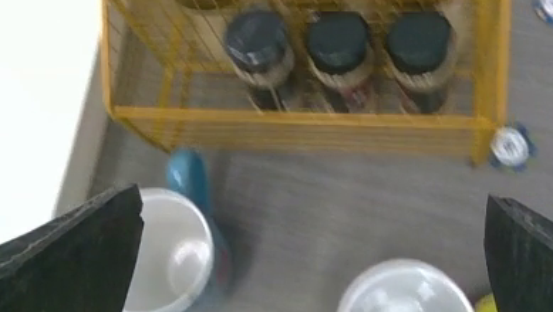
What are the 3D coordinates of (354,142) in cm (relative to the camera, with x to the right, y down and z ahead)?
(6.4, -1.1, 49.3)

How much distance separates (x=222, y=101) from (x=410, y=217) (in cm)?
18.8

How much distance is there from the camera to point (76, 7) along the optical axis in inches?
23.13

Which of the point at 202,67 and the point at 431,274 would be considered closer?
the point at 431,274

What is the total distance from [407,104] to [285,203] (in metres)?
0.134

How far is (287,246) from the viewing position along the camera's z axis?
0.487m

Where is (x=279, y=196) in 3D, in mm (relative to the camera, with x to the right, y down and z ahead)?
(4, 32, 500)

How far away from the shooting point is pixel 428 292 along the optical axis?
0.371 m

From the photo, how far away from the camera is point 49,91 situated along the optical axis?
567mm

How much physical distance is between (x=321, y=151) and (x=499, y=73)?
0.182 metres

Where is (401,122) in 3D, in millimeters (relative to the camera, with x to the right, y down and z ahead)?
(77, -21, 372)

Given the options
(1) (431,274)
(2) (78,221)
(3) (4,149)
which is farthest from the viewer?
(3) (4,149)

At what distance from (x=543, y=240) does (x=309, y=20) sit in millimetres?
321

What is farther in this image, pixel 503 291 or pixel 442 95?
pixel 442 95

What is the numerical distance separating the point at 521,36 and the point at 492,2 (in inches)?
6.28

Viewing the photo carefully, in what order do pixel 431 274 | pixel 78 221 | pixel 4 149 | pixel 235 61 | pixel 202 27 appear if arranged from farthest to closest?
pixel 4 149 > pixel 202 27 > pixel 235 61 > pixel 431 274 > pixel 78 221

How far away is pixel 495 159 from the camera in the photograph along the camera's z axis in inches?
18.58

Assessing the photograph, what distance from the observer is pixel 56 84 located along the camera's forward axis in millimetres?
567

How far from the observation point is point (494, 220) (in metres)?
0.141

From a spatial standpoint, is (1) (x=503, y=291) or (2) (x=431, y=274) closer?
(1) (x=503, y=291)

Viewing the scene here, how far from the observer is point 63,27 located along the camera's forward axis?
22.96 inches

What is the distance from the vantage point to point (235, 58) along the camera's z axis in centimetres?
38.6

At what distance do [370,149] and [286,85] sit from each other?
10.6 centimetres
